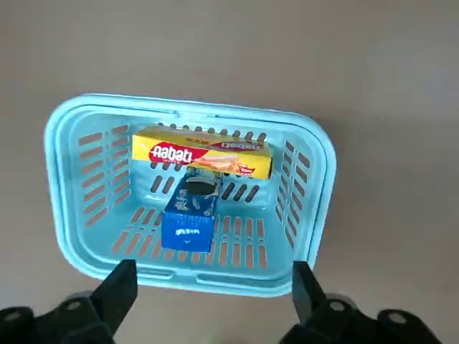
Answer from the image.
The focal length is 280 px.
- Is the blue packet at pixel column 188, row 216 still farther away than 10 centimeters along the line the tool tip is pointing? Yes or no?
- Yes.
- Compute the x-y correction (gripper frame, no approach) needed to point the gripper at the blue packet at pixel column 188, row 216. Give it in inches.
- 1.8 inches left, 0.8 inches down.
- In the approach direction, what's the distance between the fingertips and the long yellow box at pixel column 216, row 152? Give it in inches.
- 9.5 inches.
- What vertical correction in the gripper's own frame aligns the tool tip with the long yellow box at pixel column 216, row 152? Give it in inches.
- 2.1 inches up.
